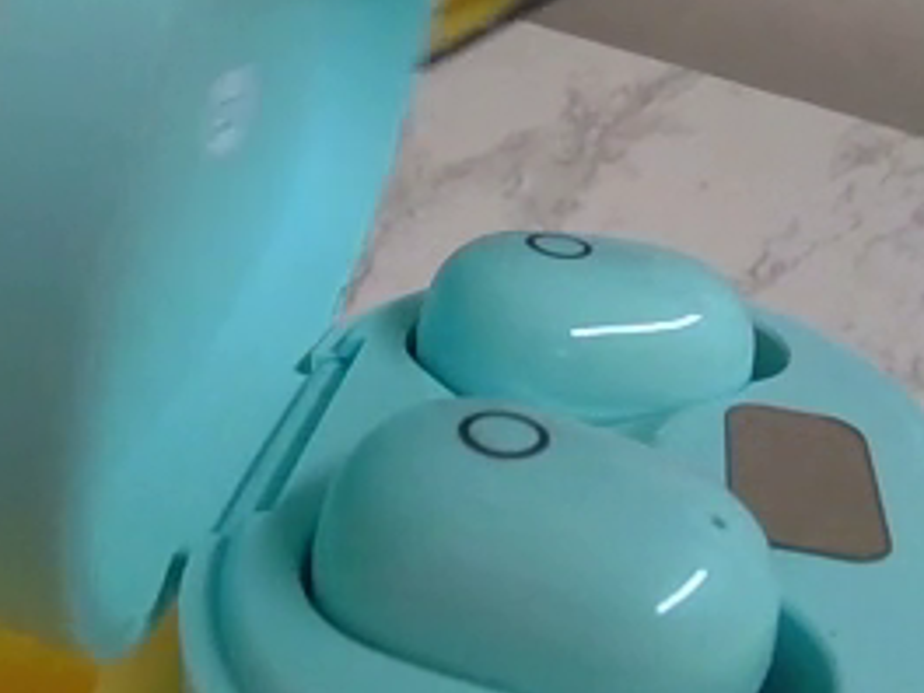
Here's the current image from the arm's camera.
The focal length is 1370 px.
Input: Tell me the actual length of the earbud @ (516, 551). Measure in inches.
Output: 0.8 in
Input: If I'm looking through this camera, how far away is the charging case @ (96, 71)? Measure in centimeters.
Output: 4.2 cm
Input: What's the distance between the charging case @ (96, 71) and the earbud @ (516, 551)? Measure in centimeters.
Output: 2.6 cm
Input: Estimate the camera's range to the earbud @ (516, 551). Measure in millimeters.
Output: 55 mm
